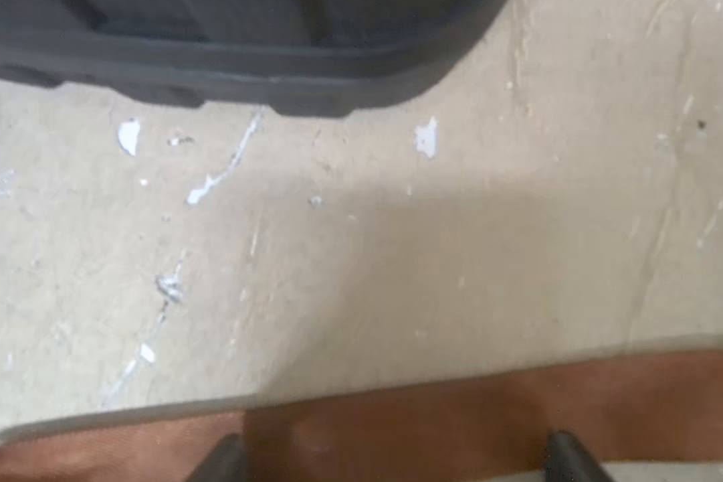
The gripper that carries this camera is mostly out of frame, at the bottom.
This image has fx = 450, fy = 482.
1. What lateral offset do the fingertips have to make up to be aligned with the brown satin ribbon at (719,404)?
Estimate: 7.1 cm to the right.
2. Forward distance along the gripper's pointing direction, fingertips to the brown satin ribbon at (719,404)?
Around 0.9 cm forward.
